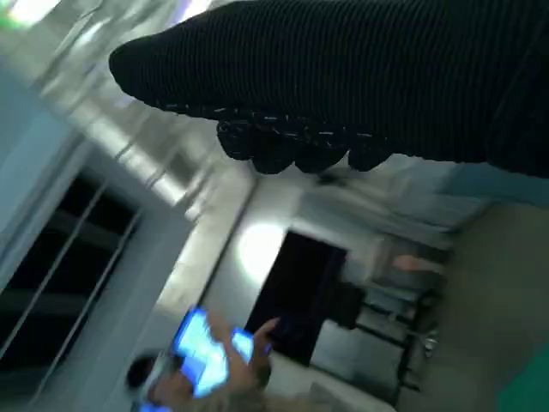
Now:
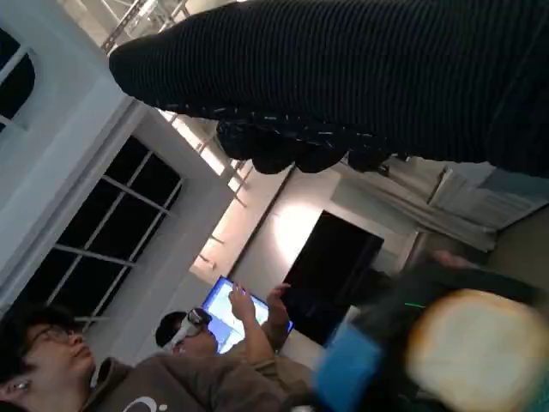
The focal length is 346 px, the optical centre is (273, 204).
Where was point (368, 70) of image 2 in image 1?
on the gripper
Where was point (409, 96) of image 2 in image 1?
on the gripper
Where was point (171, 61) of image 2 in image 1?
on the gripper
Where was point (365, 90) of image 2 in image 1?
on the gripper
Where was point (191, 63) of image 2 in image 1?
on the gripper
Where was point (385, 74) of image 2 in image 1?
on the gripper
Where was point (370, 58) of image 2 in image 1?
on the gripper
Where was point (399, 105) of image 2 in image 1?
on the gripper
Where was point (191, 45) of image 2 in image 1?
on the gripper
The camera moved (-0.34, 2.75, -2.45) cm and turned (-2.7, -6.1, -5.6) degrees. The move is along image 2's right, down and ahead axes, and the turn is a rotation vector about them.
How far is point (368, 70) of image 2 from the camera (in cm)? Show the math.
Same point in image 1: it moves with the camera, so can't triangulate
Estimated depth ≈ 6.1 cm
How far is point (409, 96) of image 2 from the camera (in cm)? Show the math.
Same point in image 1: it moves with the camera, so can't triangulate
Estimated depth ≈ 6.0 cm
